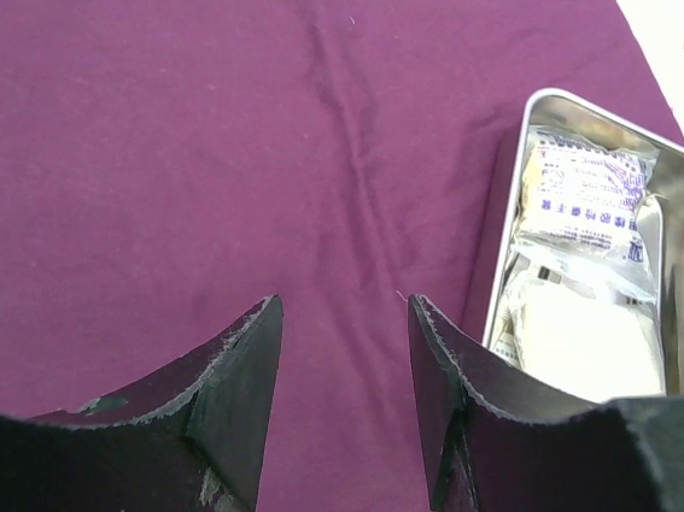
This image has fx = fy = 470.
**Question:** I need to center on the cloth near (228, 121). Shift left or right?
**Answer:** left

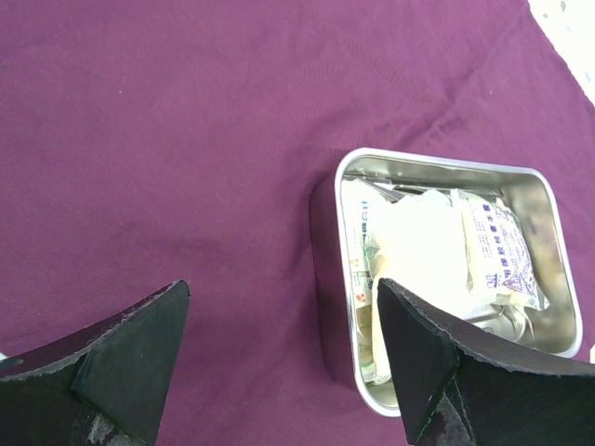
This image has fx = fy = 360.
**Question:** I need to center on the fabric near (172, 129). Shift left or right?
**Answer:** left

